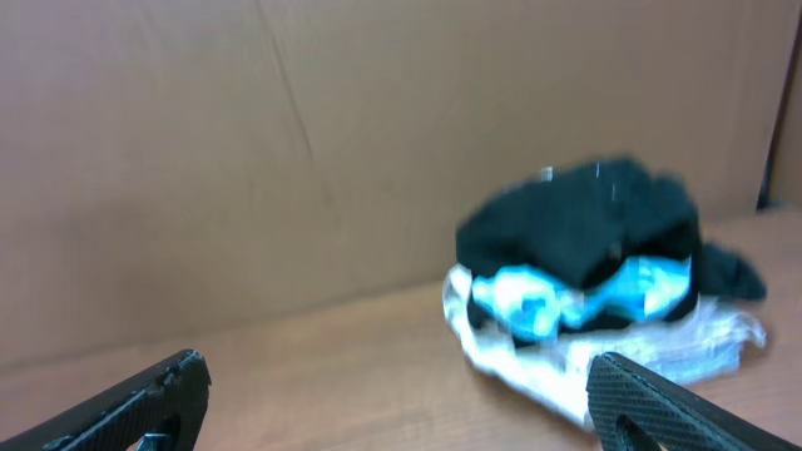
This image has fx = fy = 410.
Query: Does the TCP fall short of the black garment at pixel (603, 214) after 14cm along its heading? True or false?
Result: true
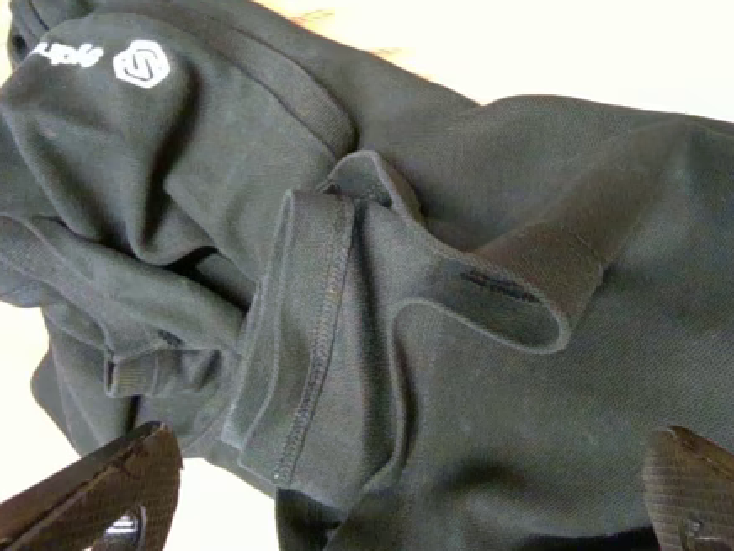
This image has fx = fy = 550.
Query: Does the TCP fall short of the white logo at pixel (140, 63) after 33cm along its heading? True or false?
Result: false
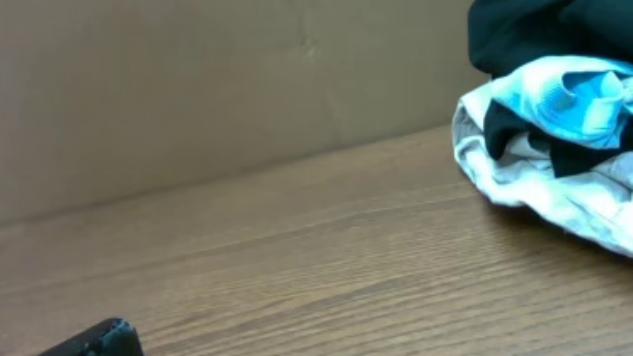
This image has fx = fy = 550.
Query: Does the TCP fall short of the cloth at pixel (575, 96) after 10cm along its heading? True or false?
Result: true
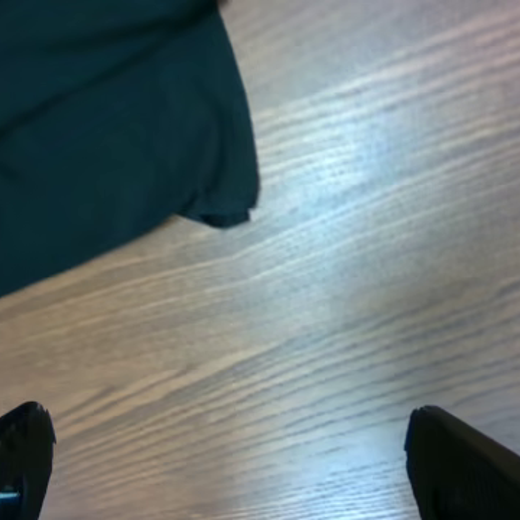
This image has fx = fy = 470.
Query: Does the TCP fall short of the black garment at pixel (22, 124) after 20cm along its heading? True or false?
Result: true
